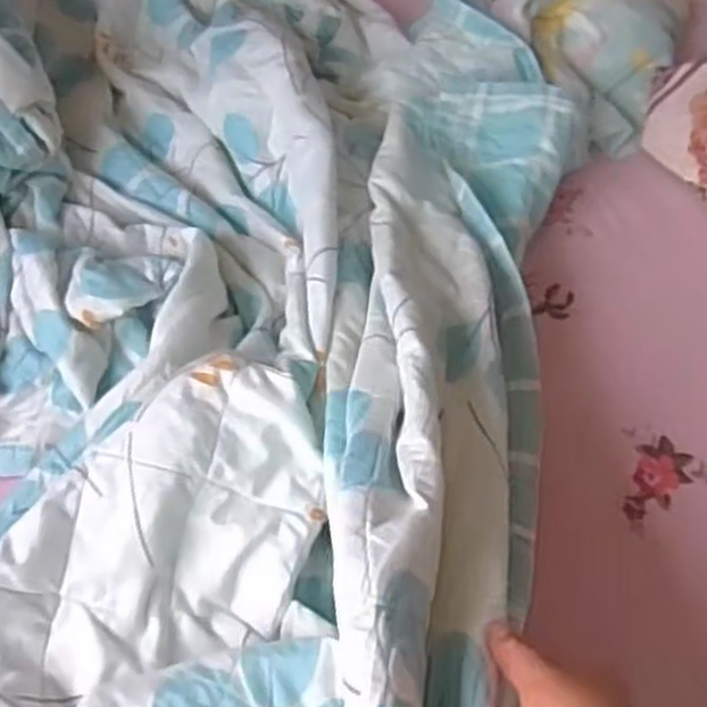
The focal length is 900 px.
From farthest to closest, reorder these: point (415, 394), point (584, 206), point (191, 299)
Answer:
point (584, 206)
point (191, 299)
point (415, 394)

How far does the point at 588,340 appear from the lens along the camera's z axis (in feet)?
3.005

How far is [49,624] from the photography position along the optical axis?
70.4 cm

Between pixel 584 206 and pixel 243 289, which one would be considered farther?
pixel 584 206

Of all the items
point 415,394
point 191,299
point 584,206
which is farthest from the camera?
point 584,206

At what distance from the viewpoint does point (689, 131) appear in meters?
1.014

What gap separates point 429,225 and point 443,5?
12.98 inches

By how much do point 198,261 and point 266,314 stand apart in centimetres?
7.9

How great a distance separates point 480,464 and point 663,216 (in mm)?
450

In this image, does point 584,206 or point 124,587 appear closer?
point 124,587

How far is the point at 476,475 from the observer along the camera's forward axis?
669 mm

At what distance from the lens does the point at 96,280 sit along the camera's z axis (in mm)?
829

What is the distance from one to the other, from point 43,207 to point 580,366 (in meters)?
0.574

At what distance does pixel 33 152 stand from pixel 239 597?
0.495 meters

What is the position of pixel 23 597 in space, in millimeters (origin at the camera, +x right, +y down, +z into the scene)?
(-241, 174, 689)

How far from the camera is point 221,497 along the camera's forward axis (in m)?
0.736

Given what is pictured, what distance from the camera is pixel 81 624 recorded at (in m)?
0.709

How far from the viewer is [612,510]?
815mm

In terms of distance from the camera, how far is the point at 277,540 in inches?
28.98

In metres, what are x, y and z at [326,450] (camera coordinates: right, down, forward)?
(-0.021, 0.074, 0.730)

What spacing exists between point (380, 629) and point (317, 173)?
52.3 centimetres

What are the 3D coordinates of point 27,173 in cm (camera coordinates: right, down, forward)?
(-34.6, -19.2, 94.1)
